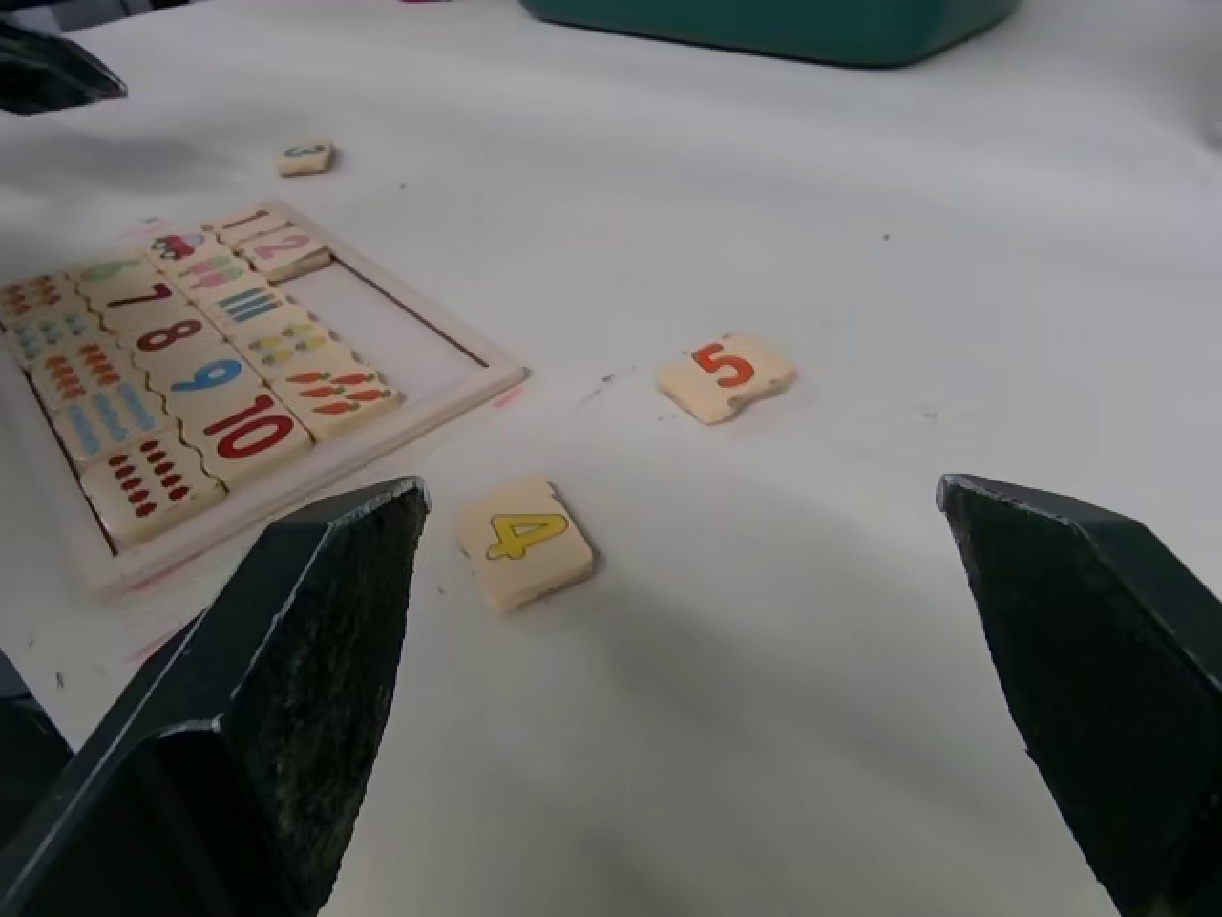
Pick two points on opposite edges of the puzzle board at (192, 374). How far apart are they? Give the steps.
Physical size ≈ 13.0 cm
Edges: (29, 456), (390, 275)
Apparent size = √((390 − 29)² + (456 − 275)²) = 404 px
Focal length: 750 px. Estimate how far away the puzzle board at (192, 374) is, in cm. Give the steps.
Distance from the camera = focal length × physical size / apparent size = 750 × 13.0 / 404 = 24.1 cm
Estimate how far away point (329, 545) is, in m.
0.073
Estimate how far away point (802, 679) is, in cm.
15.1
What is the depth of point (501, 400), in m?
0.227
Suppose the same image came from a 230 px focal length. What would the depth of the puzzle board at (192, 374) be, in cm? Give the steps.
Distance from the camera = focal length × physical size / apparent size = 230 × 13.0 / 404 = 7.4 cm
